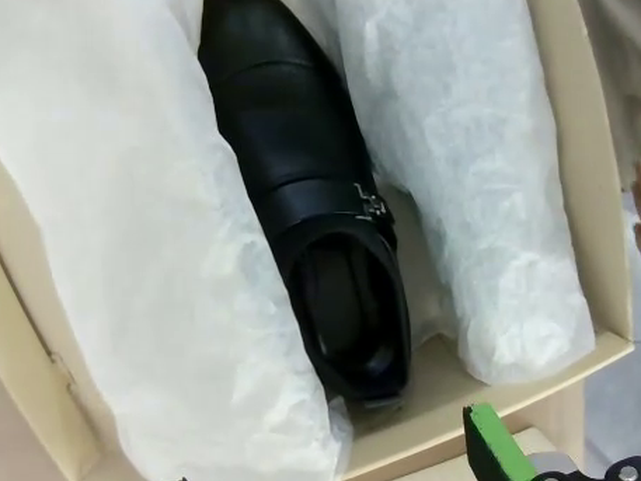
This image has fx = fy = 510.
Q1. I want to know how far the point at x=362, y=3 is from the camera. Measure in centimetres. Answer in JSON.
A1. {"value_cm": 23.7}

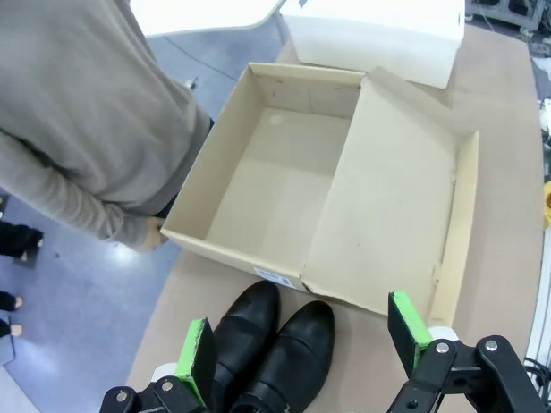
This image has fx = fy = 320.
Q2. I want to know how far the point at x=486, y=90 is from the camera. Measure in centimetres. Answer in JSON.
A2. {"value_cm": 54.0}

